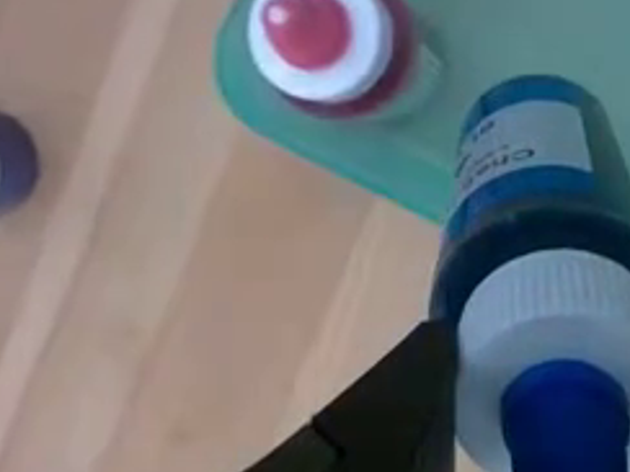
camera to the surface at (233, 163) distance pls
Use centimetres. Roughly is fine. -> About 28 cm
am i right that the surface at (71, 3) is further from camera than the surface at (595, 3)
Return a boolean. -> True
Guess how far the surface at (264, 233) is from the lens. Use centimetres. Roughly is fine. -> About 28 cm
